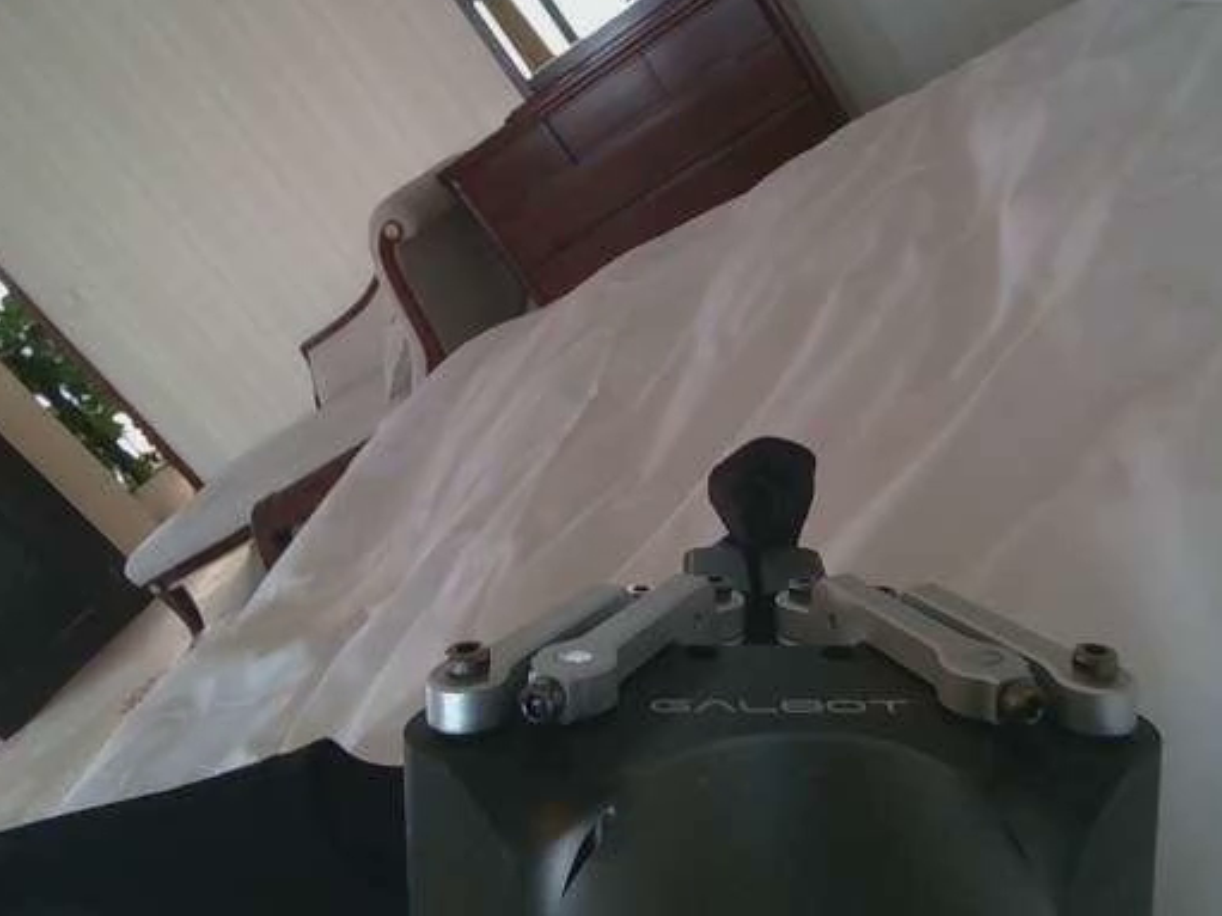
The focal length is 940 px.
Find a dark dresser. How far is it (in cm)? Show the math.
Location: (709, 92)
Edges: (496, 235), (800, 33)
Size in the image = √((800 − 496)² + (235 − 33)²) = 365 px
Physical size ≈ 110.7 cm
Depth = focal length × physical size ÷ size in the image = 940 × 110.7 ÷ 365 = 285.1 cm
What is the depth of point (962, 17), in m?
2.929
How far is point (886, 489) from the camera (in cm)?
45.0
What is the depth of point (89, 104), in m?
3.425
